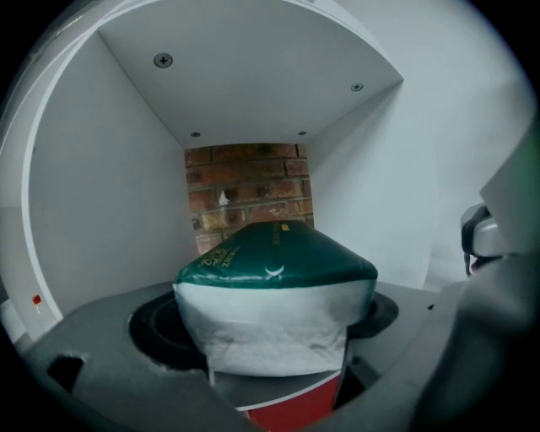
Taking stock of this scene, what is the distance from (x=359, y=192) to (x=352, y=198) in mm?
17

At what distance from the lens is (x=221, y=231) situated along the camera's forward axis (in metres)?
0.311

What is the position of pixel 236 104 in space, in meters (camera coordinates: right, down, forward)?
(-0.040, -0.131, 0.119)

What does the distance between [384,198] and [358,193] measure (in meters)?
0.042

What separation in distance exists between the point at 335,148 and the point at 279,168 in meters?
0.179

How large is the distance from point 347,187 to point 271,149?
23.6 centimetres

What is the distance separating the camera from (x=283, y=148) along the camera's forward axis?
1.121ft

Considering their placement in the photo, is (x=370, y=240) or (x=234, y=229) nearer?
(x=370, y=240)

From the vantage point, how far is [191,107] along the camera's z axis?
104mm

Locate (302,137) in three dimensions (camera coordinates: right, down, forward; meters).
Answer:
(0.063, -0.155, 0.226)

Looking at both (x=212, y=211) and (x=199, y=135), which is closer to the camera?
(x=199, y=135)

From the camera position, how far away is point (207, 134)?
170 mm

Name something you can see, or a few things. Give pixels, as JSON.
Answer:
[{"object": "pack", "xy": [274, 262]}]

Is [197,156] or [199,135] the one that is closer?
[199,135]

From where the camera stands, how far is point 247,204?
12.85 inches

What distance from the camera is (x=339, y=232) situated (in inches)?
8.43

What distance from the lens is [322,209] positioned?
25.2 cm

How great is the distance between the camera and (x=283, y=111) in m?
0.145
